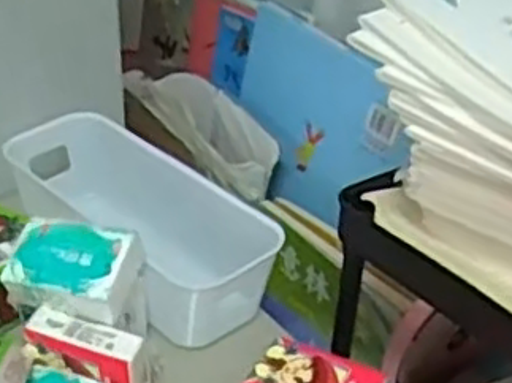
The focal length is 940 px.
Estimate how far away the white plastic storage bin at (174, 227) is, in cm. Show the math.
Edges: (2, 145), (260, 304)
Real span ≈ 21.9 cm
Span in pixels = √((260 − 2)² + (304 − 145)²) = 303 px
Depth = focal length × real span / span in pixels = 940 × 21.9 / 303 = 67.9 cm
